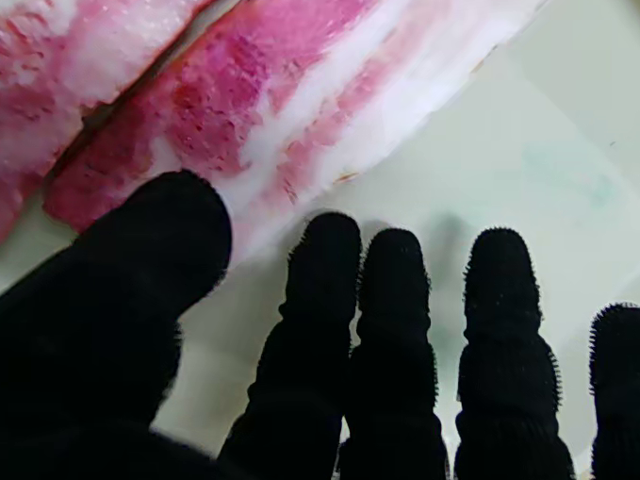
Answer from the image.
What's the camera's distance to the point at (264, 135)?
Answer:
14.4 cm
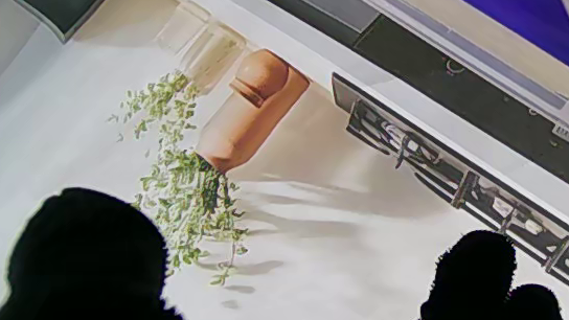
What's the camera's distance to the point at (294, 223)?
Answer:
66.0 cm
